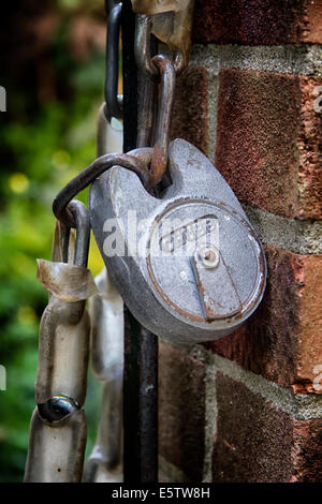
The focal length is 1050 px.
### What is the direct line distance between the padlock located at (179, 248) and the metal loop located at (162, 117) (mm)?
68 mm

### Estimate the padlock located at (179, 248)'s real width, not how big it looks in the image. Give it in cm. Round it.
7 cm

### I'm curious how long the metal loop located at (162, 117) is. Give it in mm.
64 mm

